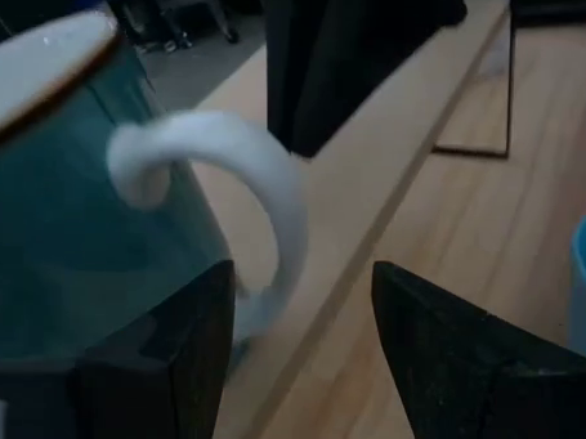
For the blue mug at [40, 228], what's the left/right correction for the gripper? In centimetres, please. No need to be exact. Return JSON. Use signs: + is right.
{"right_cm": -6}
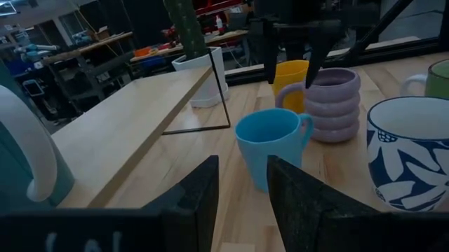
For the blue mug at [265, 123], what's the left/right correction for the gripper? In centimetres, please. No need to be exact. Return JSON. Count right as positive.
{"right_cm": 5}
